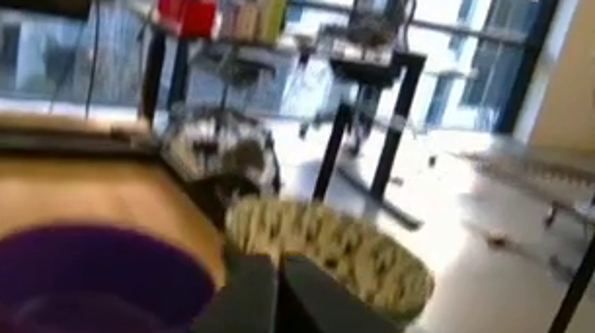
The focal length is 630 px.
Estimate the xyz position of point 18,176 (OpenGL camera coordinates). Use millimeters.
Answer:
(-285, -10, -615)

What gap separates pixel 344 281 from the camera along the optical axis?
0.40 m

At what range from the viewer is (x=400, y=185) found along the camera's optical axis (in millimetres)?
3624

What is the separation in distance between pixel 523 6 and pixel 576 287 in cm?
440.0

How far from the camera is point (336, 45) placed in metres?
3.00

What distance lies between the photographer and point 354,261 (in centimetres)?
40.2

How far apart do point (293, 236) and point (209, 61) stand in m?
3.12

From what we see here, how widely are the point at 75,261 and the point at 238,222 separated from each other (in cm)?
9.7

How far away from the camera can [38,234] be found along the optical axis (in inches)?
12.73

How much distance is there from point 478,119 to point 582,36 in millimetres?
816

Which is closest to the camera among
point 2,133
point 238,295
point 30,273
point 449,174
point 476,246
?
point 238,295

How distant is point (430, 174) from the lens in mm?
3920

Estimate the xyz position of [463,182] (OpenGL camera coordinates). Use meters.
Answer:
(0.984, -0.096, -3.956)

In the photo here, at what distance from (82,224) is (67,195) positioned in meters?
0.28

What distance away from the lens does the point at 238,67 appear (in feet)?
11.51

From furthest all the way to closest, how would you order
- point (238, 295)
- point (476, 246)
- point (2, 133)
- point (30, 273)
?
point (476, 246), point (2, 133), point (30, 273), point (238, 295)

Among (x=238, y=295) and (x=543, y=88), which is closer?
(x=238, y=295)

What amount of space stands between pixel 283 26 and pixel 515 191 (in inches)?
83.18

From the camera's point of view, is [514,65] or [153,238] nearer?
[153,238]

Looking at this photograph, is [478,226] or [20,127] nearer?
[20,127]

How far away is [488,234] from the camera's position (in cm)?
318.4

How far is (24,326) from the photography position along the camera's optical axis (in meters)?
0.25

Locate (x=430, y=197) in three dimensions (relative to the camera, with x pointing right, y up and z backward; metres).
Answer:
(0.708, -0.171, -3.548)
